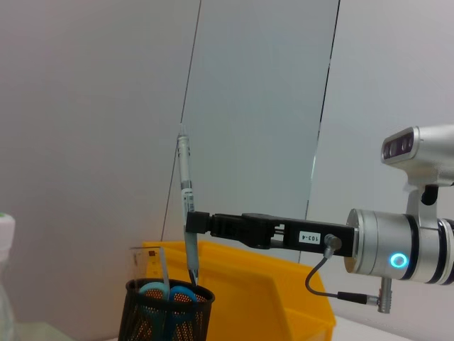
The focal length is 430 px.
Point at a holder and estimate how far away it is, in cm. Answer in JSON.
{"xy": [167, 315], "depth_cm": 36.2}
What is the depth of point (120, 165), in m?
0.528
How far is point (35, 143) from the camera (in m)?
0.441
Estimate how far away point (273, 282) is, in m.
0.450
